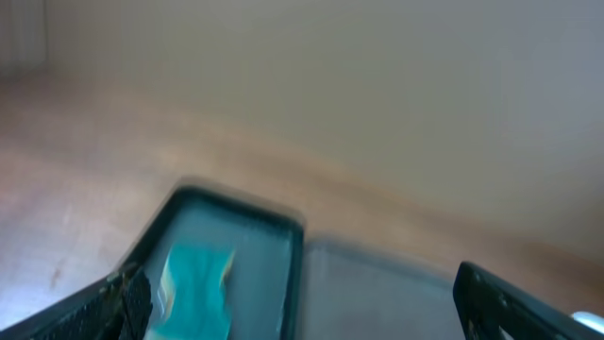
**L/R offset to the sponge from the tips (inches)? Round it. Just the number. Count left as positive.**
+5

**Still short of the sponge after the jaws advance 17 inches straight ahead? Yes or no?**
No.

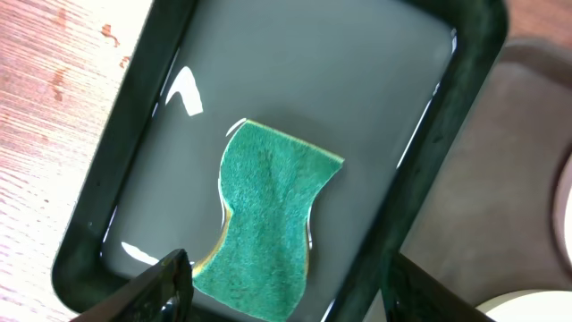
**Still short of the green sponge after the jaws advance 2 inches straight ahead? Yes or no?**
Yes.

